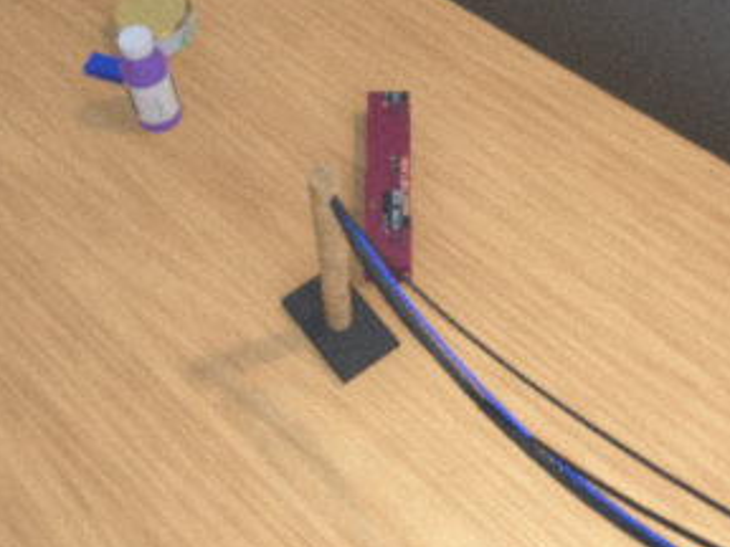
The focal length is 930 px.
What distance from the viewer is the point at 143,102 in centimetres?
86.9

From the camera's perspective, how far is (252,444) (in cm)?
75.8

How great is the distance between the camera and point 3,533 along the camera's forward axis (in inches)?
28.66

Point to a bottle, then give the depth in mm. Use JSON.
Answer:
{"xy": [148, 79], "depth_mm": 841}

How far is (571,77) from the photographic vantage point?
0.931m

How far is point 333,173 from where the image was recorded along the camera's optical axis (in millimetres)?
606

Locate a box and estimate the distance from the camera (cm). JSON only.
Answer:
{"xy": [389, 178], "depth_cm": 83.7}

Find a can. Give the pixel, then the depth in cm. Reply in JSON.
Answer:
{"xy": [158, 13], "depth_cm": 94.2}

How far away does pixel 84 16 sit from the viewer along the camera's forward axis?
3.250ft

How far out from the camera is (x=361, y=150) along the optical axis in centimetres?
89.4

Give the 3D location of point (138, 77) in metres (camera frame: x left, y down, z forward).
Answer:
(0.211, -0.183, 0.838)

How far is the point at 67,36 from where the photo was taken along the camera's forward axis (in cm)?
97.7
